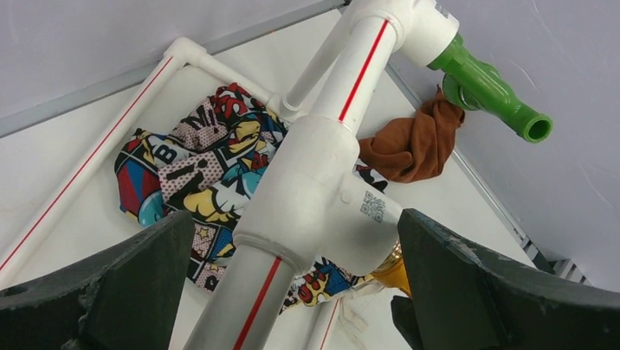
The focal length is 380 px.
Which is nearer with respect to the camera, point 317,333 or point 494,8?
point 317,333

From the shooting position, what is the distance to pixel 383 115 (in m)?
0.71

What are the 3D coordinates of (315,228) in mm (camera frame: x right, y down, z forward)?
(2, 20, 143)

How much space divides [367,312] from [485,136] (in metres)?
0.44

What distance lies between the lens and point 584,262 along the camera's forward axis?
75.3 cm

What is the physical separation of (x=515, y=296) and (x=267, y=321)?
0.282ft

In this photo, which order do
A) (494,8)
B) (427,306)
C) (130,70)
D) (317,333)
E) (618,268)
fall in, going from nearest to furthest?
(427,306) → (317,333) → (130,70) → (494,8) → (618,268)

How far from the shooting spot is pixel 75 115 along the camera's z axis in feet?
1.60

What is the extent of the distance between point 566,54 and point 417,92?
25.6 centimetres

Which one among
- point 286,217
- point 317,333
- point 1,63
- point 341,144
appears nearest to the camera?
point 286,217

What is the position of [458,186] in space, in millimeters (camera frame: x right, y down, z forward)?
(285, 21, 727)

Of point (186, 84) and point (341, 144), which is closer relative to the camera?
point (341, 144)

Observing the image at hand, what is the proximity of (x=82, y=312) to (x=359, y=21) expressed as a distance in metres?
0.20

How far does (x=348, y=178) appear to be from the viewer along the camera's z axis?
6.18 inches

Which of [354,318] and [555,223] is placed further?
[555,223]

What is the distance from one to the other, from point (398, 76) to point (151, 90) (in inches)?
18.88

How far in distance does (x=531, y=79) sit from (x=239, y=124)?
0.51 m

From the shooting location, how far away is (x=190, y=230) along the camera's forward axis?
0.14 metres

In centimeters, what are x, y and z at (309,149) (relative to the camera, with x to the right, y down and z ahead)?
(0.0, -1.1, 15.6)

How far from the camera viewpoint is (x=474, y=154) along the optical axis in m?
0.80

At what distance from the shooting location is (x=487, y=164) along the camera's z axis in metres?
0.79

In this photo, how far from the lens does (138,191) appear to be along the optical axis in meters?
0.46

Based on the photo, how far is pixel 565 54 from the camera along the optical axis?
595 millimetres
